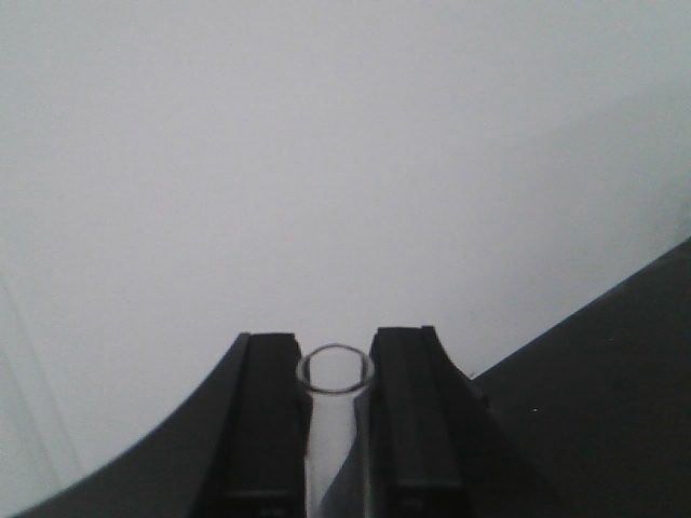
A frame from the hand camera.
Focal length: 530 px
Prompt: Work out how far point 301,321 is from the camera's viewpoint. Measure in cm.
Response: 78.9 centimetres.

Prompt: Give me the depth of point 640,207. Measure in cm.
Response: 126.1 centimetres.

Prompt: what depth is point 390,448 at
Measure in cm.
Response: 8.4 centimetres.

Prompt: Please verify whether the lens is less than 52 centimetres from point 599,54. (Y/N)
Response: N.

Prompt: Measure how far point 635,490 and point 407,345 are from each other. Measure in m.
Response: 0.663 metres.

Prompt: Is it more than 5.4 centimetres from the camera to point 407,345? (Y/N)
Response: Y.

